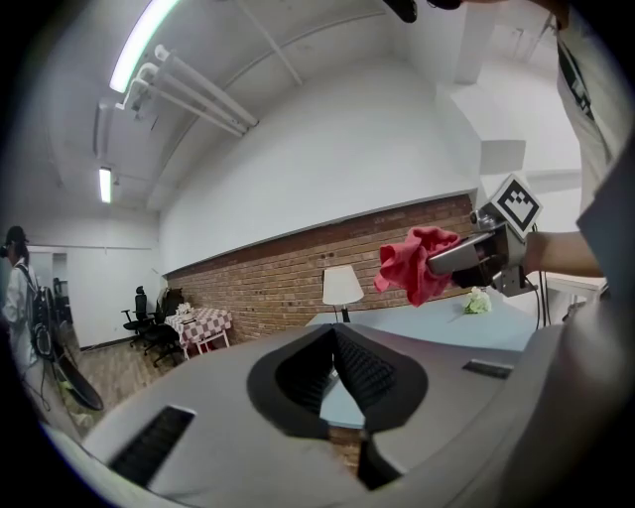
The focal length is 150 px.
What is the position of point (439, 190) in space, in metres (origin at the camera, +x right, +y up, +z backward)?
(0.653, 0.347, -0.705)

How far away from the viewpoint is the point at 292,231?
1067 millimetres

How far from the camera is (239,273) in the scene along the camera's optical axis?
143.8 centimetres

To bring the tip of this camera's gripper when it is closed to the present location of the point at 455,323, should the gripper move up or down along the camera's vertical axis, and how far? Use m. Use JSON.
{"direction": "down", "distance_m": 0.278}

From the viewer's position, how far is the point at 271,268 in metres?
1.277

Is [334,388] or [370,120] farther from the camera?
[370,120]

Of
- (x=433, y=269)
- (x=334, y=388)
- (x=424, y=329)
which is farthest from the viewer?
(x=424, y=329)

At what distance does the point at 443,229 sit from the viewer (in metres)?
0.808

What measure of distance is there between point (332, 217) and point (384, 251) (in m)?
0.763

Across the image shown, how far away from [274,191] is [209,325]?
148.3cm

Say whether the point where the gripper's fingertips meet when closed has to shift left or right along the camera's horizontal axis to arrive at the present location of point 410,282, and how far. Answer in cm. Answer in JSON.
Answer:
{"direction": "right", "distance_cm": 11.6}

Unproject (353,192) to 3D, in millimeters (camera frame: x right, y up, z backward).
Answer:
(176, 356, -888)

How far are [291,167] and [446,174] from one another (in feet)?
3.490

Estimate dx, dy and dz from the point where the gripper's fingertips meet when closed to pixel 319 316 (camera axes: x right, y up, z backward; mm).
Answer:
(-47, -426, -924)

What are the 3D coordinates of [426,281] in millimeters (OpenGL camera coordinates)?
(144, -45, -189)

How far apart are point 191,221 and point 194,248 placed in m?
0.398

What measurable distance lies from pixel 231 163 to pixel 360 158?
137.8cm

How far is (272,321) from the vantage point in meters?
1.276

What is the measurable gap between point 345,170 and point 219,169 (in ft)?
5.043

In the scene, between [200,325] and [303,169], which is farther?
[200,325]

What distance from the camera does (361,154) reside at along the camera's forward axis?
861mm

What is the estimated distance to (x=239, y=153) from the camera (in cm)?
129.5

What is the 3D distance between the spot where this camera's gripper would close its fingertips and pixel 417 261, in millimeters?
150

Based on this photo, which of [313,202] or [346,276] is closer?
[346,276]

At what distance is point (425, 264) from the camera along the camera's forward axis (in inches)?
7.34

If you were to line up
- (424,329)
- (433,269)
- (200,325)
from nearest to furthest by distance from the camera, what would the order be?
(433,269) < (424,329) < (200,325)

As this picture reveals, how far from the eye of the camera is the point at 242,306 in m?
1.424
